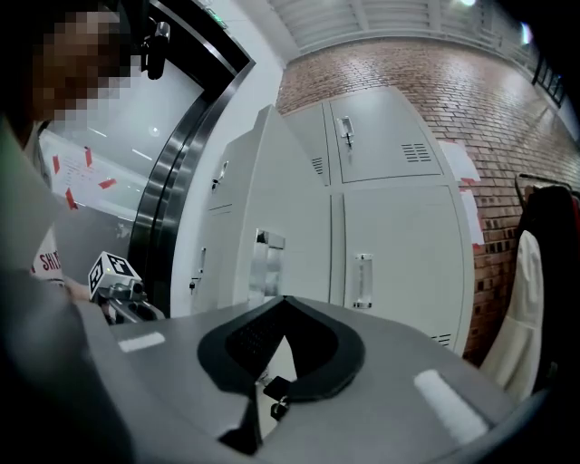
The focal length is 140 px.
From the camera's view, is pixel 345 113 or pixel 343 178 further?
pixel 345 113

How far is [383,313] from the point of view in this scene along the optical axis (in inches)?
8.38

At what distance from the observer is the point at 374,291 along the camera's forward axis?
9.16 inches

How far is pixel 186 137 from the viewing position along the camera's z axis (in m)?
0.55

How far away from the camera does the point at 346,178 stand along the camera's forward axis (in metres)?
0.32

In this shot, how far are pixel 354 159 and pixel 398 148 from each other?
124 mm

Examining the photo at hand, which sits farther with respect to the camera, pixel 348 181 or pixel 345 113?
pixel 345 113

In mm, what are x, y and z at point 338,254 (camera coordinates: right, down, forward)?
(107, 53, 290)

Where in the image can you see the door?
(271, 199)

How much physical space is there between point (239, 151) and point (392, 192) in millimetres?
667

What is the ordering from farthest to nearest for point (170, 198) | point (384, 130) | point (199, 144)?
point (199, 144) → point (170, 198) → point (384, 130)

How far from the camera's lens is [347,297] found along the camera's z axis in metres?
0.25

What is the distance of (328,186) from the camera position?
13.49 inches

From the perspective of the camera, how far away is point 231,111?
76.3 cm

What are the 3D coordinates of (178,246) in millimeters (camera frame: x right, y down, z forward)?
(-495, 70, 506)

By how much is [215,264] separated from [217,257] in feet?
0.09

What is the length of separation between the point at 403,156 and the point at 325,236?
0.29m

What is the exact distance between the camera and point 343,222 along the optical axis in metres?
0.30
